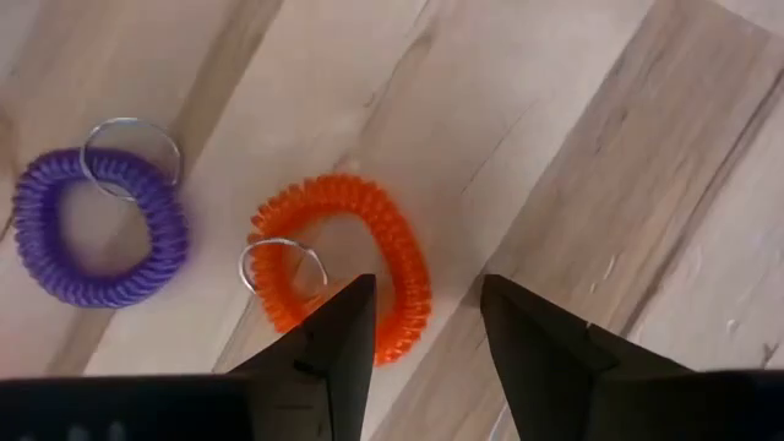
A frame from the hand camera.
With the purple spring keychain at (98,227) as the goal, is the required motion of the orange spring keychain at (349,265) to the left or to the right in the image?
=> left
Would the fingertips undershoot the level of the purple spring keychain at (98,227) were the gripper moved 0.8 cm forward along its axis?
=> yes
